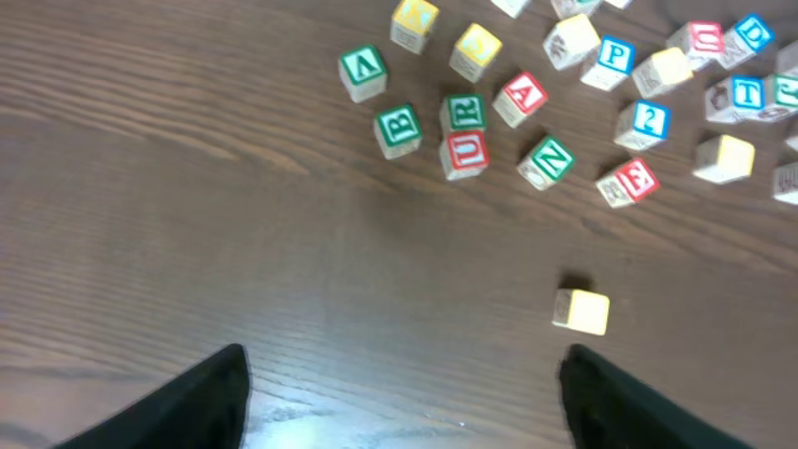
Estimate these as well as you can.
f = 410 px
How far across, left or right, is the block located at 725,154 from the jaws? Answer: right by 27.9 cm
After going 12 cm forward, am I still short of the block located at 725,154? Reply YES or NO. Answer: YES
